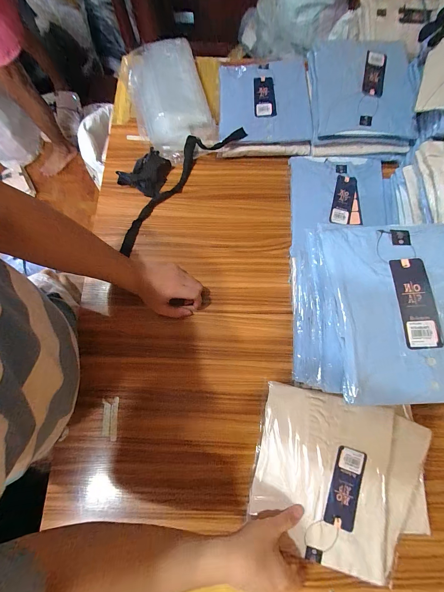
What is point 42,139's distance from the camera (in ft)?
4.541

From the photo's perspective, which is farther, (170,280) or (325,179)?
(325,179)

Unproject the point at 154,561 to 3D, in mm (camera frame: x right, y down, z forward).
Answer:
(-87, 340, 315)

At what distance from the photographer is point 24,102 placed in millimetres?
1123

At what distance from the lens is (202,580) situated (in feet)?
1.061

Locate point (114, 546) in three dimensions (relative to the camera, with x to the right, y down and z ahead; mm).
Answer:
(-139, 325, 319)

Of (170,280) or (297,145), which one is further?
(297,145)

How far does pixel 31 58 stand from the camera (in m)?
1.233

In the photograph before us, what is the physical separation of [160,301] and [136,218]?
21.3cm

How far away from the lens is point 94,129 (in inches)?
38.25

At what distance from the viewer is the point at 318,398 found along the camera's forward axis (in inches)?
17.11

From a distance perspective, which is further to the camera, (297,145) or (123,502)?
(297,145)

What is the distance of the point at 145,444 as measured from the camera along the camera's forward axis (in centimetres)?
46.2

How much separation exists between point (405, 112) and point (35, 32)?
5.958 feet

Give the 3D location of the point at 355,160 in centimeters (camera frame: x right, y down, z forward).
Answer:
(30.3, -30.9, 56.0)

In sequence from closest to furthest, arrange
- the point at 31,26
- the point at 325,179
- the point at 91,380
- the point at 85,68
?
the point at 91,380 < the point at 325,179 < the point at 31,26 < the point at 85,68

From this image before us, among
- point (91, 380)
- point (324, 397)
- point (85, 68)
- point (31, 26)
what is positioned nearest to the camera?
point (324, 397)

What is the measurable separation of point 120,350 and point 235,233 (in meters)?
0.347

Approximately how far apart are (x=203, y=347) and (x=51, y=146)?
160.3cm

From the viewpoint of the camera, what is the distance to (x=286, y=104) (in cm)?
55.9

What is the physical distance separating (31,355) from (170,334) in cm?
24.3

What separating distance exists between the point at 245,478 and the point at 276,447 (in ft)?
0.275

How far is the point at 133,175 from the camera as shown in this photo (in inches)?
22.36
